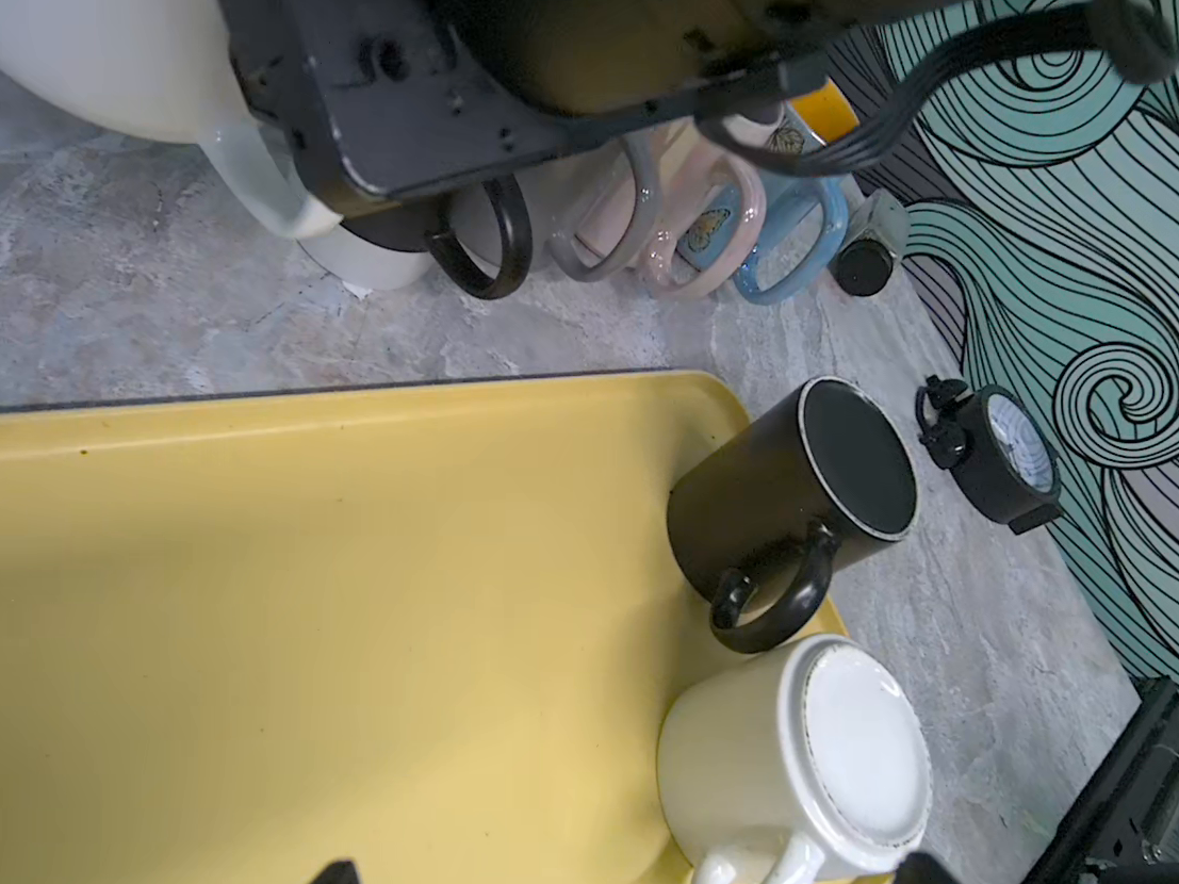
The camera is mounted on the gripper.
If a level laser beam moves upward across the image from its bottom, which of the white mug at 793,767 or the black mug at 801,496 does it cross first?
the white mug
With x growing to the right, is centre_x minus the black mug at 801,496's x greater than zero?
no
